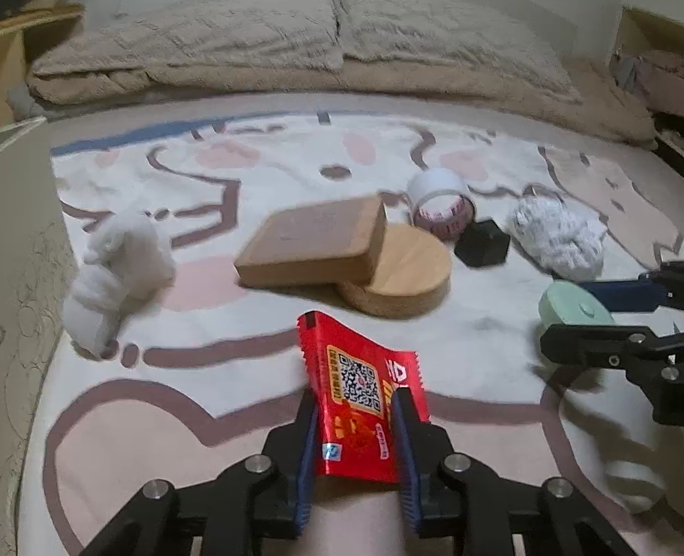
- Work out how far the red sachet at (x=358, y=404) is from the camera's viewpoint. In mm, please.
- 106 millimetres
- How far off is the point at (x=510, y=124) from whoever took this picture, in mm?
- 573 millimetres
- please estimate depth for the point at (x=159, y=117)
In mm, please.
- 450 millimetres
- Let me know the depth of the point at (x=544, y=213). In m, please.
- 0.204 metres
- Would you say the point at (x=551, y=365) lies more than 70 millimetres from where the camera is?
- yep
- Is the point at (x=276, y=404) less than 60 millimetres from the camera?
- nope
